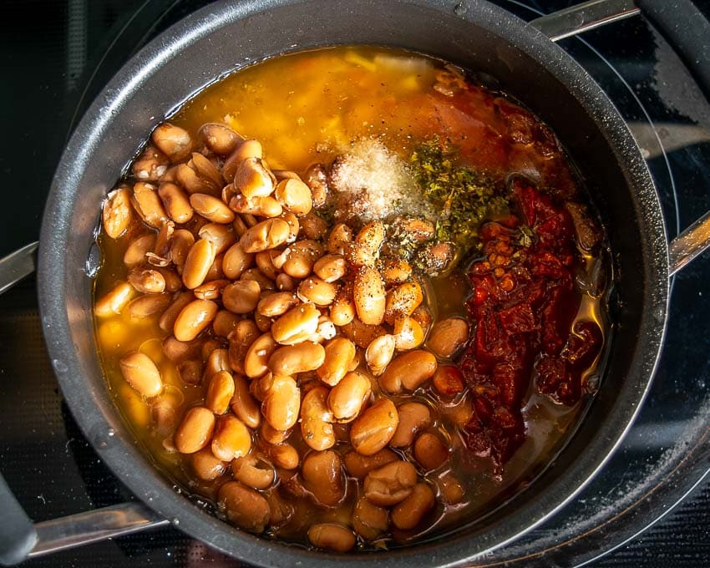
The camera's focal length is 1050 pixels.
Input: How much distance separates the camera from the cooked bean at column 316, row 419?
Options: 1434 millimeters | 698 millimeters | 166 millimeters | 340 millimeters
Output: 340 millimeters
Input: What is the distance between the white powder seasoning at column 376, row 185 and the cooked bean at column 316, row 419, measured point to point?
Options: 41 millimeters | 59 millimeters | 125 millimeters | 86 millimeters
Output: 86 millimeters
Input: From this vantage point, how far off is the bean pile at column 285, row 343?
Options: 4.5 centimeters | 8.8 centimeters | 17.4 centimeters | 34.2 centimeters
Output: 34.2 centimeters
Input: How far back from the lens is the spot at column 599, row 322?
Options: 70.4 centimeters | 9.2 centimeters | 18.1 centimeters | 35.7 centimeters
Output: 35.7 centimeters
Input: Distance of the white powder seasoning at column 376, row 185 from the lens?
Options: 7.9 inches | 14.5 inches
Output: 14.5 inches
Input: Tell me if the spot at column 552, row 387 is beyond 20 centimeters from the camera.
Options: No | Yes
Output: Yes
